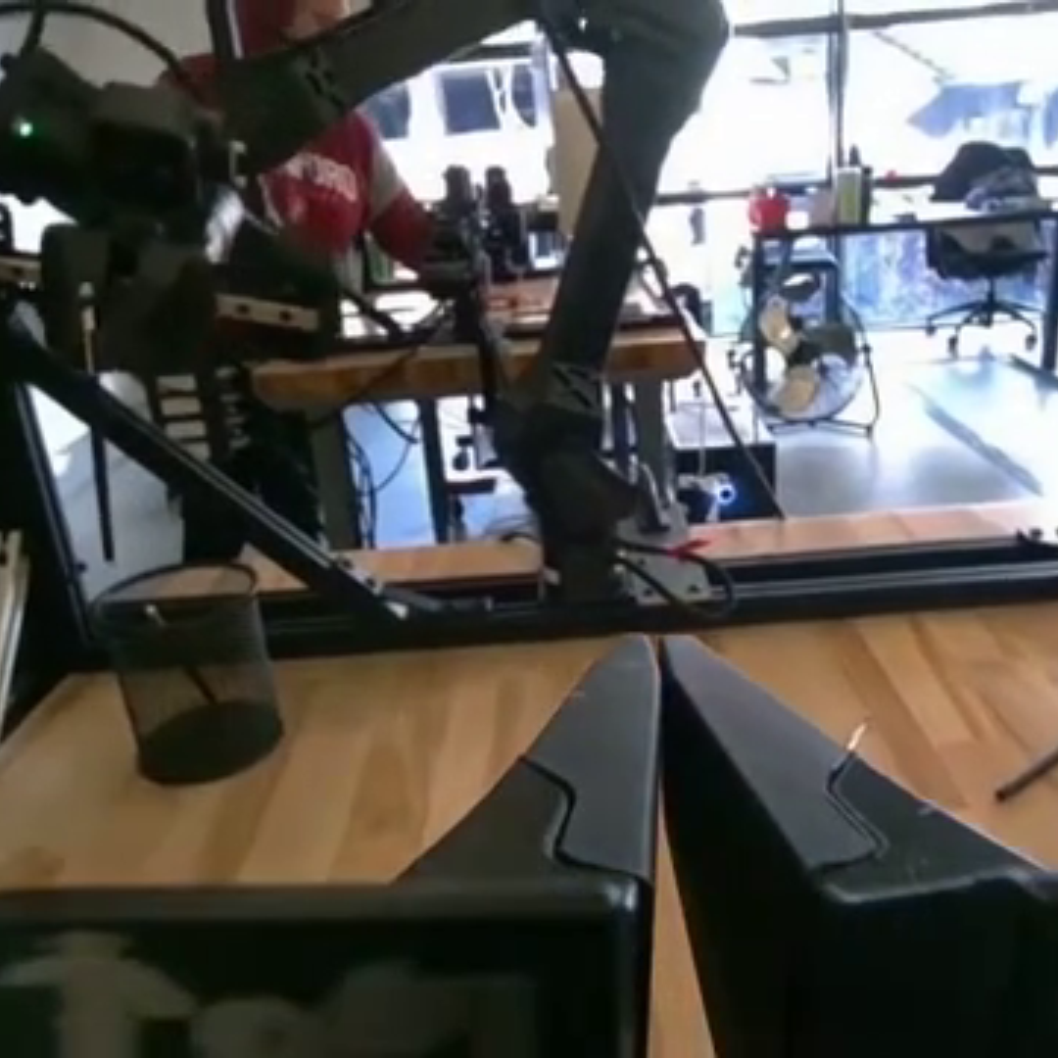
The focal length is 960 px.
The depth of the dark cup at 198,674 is 51.6 centimeters.
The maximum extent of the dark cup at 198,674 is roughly 12.3 centimeters.
